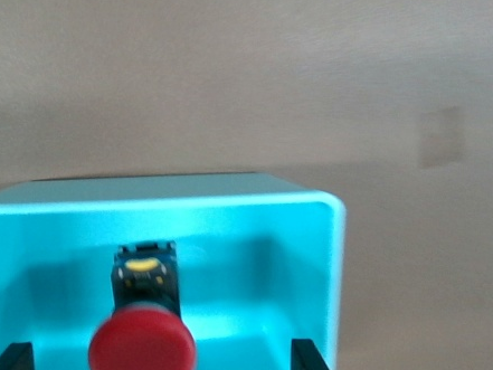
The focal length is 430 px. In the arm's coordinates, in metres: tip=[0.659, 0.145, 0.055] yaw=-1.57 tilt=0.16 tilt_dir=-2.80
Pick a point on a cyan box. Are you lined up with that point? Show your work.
Cyan box: pixel (18, 257)
Spot straight below the gripper: (165, 350)
Error right in the image: about -0.072 m
Error up in the image: about 0.017 m
Image right, in the arm's axes = (cos(yaw), sin(yaw)) = (cos(-1.57), sin(-1.57)) = (0.001, -1.000)
Image up, in the arm's axes = (-sin(yaw), cos(yaw)) = (1.000, 0.001)
Move = error right * image right + error up * image up = -0.072 * (0.001, -1.000) + 0.017 * (1.000, 0.001) = (0.017, 0.072) m
Target = tip + move = (0.659, 0.145) + (0.017, 0.072) = (0.676, 0.217) m
Length of the move = sqrt(0.017^2 + 0.072^2) = 0.074 m
Lined up (within 0.02 m)? 0.074 >= 0.02, so no
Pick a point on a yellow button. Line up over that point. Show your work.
Yellow button: pixel (138, 265)
Spot straight below the gripper: (165, 350)
Error right in the image: about -0.010 m
Error up in the image: about 0.028 m
Image right, in the arm's axes = (cos(yaw), sin(yaw)) = (cos(-1.57), sin(-1.57)) = (0.001, -1.000)
Image up, in the arm's axes = (-sin(yaw), cos(yaw)) = (1.000, 0.001)
Move = error right * image right + error up * image up = -0.010 * (0.001, -1.000) + 0.028 * (1.000, 0.001) = (0.028, 0.010) m
Target = tip + move = (0.659, 0.145) + (0.028, 0.010) = (0.687, 0.155) m
Length of the move = sqrt(0.028^2 + 0.010^2) = 0.030 m
Lined up already (within 0.02 m)? 0.030 >= 0.02, so no
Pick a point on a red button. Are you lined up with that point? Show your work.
Red button: pixel (142, 350)
Spot straight below the gripper: (165, 350)
Error right in the image: about -0.008 m
Error up in the image: about 0.010 m
Image right, in the arm's axes = (cos(yaw), sin(yaw)) = (cos(-1.57), sin(-1.57)) = (0.001, -1.000)
Image up, in the arm's axes = (-sin(yaw), cos(yaw)) = (1.000, 0.001)
Move = error right * image right + error up * image up = -0.008 * (0.001, -1.000) + 0.010 * (1.000, 0.001) = (0.010, 0.008) m
Target = tip + move = (0.659, 0.145) + (0.010, 0.008) = (0.669, 0.153) m
Length of the move = sqrt(0.010^2 + 0.008^2) = 0.013 m
Lined up (within 0.02 m)? 0.013 < 0.02, so yes
